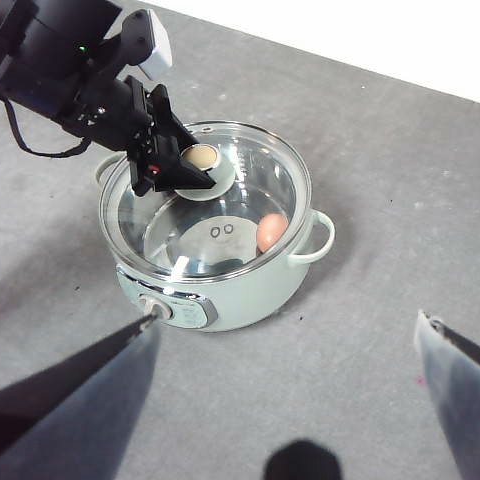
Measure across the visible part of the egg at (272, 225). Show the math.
Real size ≈ 4.6 cm
Edge pixels: (257, 241), (283, 215)
Apparent size = √((283 − 257)² + (241 − 215)²) = 37 px
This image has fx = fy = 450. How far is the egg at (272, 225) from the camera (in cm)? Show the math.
Distance = focal length × real size / apparent size = 450 × 4.6 / 37 = 55.9 cm
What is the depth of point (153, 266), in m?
0.461
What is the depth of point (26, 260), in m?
0.619
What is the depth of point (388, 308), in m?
0.577
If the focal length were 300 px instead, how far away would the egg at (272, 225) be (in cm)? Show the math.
Distance = focal length × real size / apparent size = 300 × 4.6 / 37 = 37.3 cm
